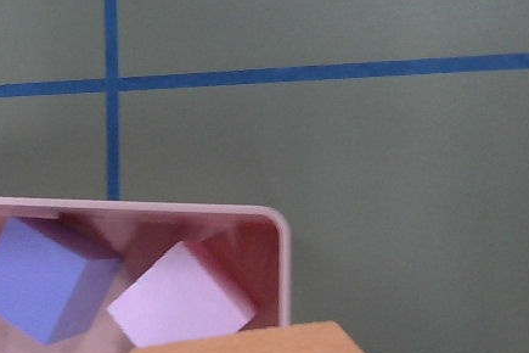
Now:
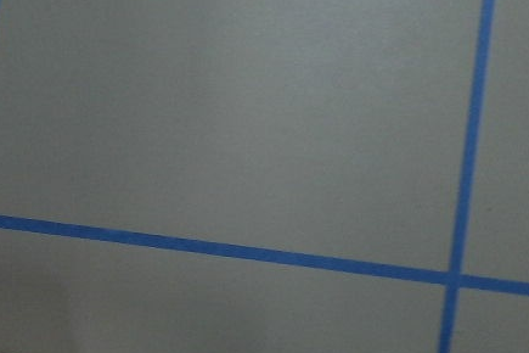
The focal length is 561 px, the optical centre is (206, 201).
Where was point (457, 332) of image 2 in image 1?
out of view
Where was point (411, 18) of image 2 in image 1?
out of view
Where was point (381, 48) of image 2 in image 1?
out of view
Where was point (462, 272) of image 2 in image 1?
out of view
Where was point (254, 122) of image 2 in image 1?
out of view
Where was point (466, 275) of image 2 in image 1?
out of view
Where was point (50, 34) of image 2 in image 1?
out of view
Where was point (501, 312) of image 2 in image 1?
out of view
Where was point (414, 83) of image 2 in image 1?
out of view
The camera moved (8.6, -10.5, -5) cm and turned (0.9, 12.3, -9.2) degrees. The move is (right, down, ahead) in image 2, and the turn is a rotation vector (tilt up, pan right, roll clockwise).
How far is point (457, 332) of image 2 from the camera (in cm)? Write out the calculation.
Same point in image 1: out of view, so can't triangulate
Estimated depth: about 43.5 cm
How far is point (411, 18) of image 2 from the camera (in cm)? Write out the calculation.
Same point in image 1: out of view, so can't triangulate
Estimated depth: about 45.3 cm
